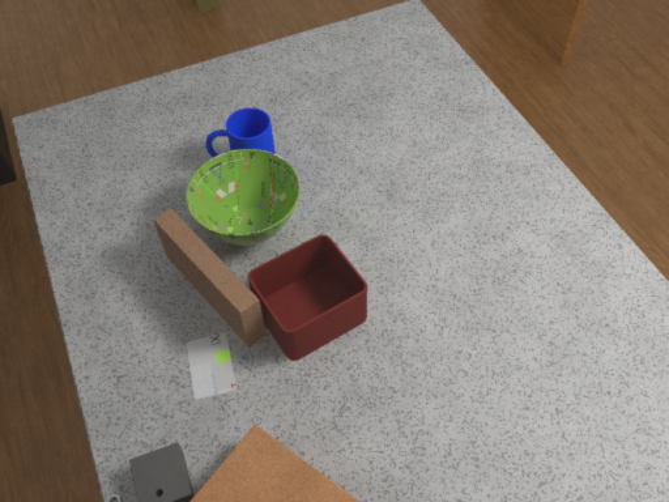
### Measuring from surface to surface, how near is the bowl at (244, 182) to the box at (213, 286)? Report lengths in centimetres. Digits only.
1.5

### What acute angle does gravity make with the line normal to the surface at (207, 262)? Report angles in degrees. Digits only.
0

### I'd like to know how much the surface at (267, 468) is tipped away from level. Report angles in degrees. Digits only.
0

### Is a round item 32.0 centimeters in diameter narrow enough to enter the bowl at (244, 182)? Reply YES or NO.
NO

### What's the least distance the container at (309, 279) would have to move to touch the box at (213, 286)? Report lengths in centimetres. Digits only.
0.6

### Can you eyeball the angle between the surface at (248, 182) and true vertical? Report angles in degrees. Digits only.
31

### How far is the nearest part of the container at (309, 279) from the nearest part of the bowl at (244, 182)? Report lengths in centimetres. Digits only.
4.0

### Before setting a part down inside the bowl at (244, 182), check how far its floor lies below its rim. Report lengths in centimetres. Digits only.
8.1

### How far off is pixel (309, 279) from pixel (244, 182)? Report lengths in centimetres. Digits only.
18.4

